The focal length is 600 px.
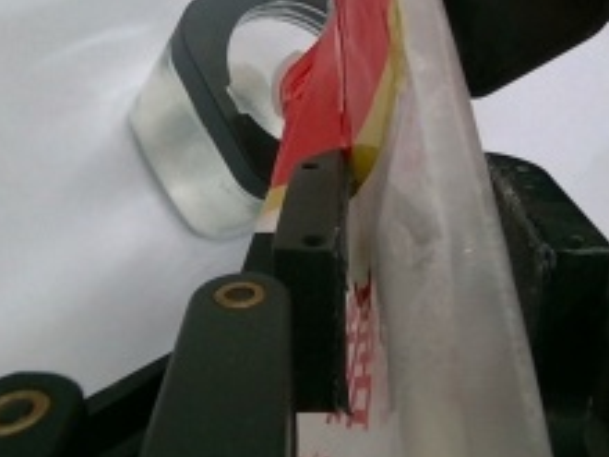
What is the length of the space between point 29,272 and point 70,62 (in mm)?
88

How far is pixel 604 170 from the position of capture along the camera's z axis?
39.6 centimetres

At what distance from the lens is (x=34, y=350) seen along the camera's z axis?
22.7 cm

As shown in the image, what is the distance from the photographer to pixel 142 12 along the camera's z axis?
0.273m

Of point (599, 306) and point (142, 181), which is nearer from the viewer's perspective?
point (599, 306)

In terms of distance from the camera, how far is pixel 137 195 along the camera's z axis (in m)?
0.254

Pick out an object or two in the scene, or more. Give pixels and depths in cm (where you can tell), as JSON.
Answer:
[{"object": "bag", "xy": [419, 139]}, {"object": "jar", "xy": [225, 123], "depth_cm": 18.9}]

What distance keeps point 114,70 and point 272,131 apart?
10.3 centimetres

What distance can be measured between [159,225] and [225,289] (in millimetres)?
186

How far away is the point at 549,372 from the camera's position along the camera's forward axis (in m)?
0.081

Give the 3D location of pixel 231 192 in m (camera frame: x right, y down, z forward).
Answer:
(-0.025, -0.013, 0.214)

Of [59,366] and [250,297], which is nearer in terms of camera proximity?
[250,297]

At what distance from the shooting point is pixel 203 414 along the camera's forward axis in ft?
0.190

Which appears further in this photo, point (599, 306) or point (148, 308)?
point (148, 308)

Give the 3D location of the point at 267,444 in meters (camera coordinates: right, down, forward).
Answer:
(-0.003, 0.019, 0.054)

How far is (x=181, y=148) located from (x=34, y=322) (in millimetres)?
83

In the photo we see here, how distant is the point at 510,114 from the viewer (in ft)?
1.199

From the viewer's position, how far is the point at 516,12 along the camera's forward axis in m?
0.190
